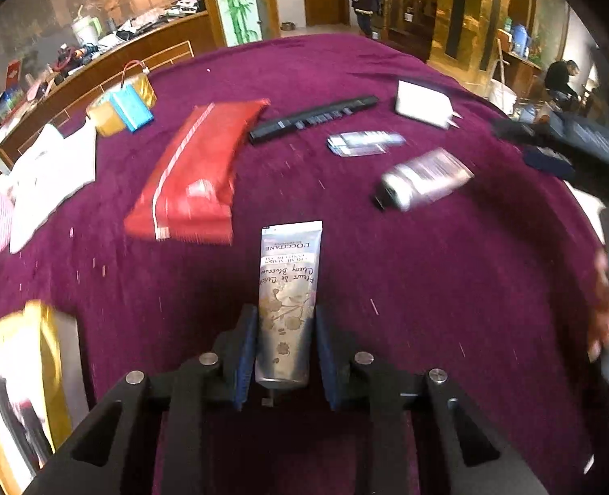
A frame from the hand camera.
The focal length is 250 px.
<question>How much greater is the camera distance to pixel [117, 84] than to pixel [270, 394]? Use centimeters. Roughly is fine.</question>
<answer>14 cm</answer>
<question>Pixel [105, 235] is how far from pixel [355, 268]? Use centimeters. Roughly is fine.</question>
<answer>20 cm</answer>
<question>Locate the purple-covered worktop and estimate the distance from the camera (centimeters).</question>
<answer>[439, 285], 14 cm</answer>
<question>The black marker seen at [314, 117] to pixel [330, 447], how far? Use centimeters. Roughly is fine.</question>
<answer>25 cm</answer>
<question>From this vantage point, how far off is the hand-cream tube seen at [287, 289]? Use centimeters. Roughly is fine.</question>
<answer>12 cm</answer>
<question>is there a white charger plug here
Return a boolean.</question>
<answer>True</answer>
